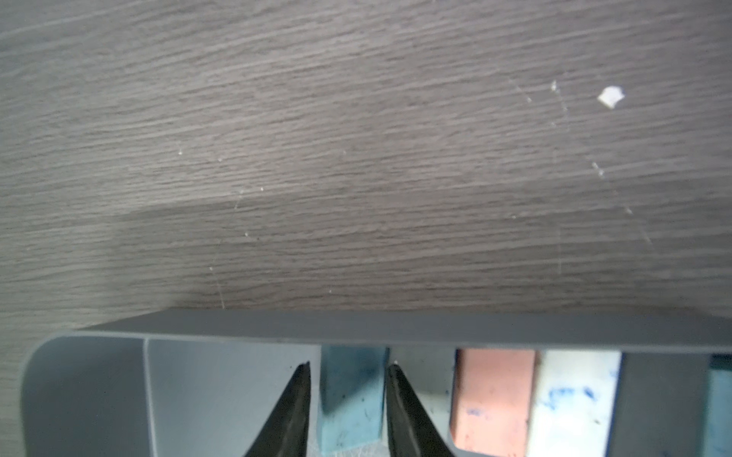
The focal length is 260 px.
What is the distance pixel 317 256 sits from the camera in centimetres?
11.5

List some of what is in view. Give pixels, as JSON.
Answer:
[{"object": "box", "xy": [395, 328]}]

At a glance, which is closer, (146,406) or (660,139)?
(660,139)

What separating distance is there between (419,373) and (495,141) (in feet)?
0.295

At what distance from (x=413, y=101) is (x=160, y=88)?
119mm

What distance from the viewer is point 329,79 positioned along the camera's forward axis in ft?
0.362

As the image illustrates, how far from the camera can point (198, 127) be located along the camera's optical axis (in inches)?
4.75

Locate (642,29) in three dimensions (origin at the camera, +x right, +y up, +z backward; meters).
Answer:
(0.104, 0.067, -0.092)

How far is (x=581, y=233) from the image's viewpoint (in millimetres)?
98

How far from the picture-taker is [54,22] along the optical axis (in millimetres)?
129

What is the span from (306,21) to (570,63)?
0.348 ft

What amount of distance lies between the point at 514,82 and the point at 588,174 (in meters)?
0.043

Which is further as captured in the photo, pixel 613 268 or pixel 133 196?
pixel 133 196

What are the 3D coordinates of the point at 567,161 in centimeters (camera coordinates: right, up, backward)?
(8.1, 2.4, -9.8)

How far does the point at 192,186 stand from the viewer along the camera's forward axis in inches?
4.84

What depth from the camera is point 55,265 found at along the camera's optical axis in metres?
0.139

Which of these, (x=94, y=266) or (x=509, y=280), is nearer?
(x=509, y=280)

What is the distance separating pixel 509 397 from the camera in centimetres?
9.2
